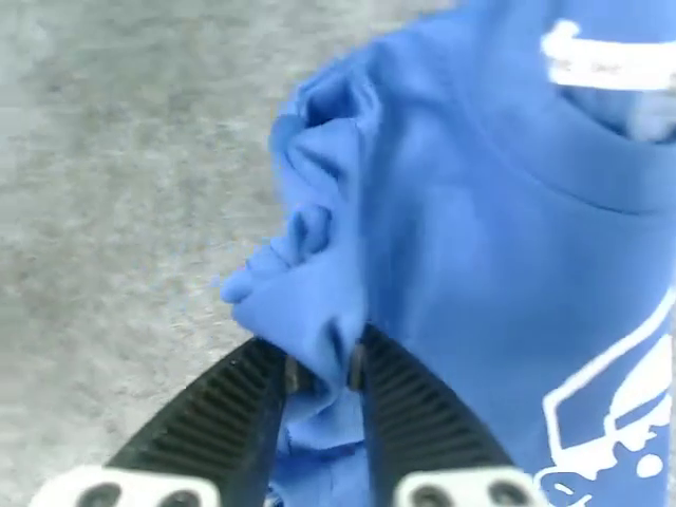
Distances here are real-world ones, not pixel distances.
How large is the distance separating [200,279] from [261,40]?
0.080 meters

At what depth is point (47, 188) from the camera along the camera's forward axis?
0.493 ft

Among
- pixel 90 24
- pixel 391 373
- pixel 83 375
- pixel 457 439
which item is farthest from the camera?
pixel 83 375

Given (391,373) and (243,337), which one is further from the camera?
(243,337)

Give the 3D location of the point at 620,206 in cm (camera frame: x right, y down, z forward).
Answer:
(7.8, -1.4, 13.7)

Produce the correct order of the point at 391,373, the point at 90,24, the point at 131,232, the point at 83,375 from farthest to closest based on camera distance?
1. the point at 83,375
2. the point at 131,232
3. the point at 90,24
4. the point at 391,373

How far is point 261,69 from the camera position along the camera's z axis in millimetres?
139

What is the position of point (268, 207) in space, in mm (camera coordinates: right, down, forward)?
(-26, -15, 155)

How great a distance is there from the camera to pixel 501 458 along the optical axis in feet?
0.274

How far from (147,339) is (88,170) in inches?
2.46

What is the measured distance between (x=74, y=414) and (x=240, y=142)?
127 mm

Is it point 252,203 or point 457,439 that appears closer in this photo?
point 457,439

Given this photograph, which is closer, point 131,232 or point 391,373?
point 391,373

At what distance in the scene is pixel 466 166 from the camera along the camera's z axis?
140 mm

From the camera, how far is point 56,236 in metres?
0.157

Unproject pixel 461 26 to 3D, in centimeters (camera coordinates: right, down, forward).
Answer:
(3.0, -6.0, 12.7)

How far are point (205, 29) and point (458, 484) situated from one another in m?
0.129

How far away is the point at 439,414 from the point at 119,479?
0.057 metres

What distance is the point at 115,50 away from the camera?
0.445 ft

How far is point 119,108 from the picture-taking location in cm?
14.2

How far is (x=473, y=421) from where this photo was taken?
3.65 inches

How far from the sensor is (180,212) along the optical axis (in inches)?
6.10
